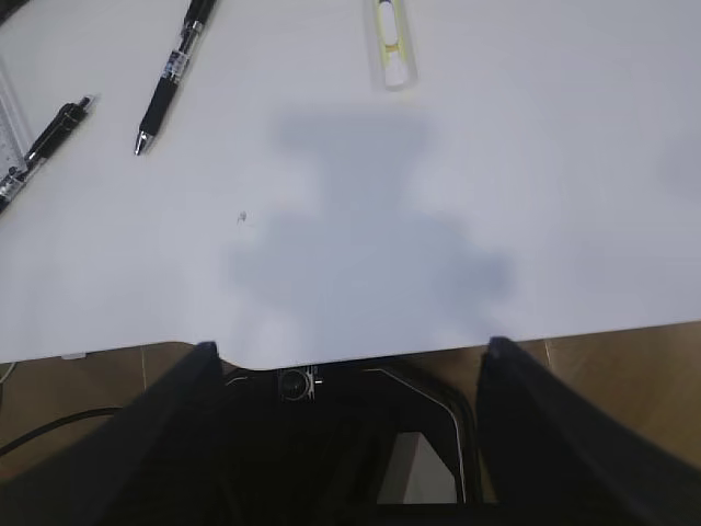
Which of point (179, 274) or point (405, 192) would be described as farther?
point (179, 274)

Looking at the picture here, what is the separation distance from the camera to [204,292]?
0.349 metres

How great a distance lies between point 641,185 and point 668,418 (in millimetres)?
842

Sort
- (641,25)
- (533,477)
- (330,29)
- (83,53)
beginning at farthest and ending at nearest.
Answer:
(83,53)
(330,29)
(641,25)
(533,477)

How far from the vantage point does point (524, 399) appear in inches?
3.63

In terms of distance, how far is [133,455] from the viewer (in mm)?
76

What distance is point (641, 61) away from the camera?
0.998 feet

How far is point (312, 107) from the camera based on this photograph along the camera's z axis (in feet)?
1.128

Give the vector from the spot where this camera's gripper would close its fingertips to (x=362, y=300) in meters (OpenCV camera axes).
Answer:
(0.007, 0.010, 0.206)

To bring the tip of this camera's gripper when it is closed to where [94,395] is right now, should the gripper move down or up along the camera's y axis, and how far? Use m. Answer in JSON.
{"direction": "down", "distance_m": 0.306}

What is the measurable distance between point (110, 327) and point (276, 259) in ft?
0.407

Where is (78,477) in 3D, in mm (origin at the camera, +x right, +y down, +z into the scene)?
(-35, 31, 70)

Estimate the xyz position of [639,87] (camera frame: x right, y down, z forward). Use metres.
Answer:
(0.161, -0.087, 0.303)

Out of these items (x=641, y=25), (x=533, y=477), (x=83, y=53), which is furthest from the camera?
(x=83, y=53)

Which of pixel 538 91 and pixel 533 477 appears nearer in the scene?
pixel 533 477

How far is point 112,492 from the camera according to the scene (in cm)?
6.7

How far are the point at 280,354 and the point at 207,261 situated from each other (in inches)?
3.05

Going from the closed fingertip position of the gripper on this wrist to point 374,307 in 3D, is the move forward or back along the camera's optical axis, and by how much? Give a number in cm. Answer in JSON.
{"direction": "forward", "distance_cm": 20.4}

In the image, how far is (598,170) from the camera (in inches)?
11.98

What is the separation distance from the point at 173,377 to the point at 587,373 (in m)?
1.020

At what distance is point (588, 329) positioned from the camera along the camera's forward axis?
0.300m

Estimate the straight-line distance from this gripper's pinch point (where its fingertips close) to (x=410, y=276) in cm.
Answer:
20.4

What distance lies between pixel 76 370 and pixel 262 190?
1.048 m

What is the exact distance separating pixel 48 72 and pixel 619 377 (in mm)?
979

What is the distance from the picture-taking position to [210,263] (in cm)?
34.9

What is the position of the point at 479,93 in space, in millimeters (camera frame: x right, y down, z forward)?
(76, -89, 322)

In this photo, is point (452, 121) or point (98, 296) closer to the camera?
point (452, 121)
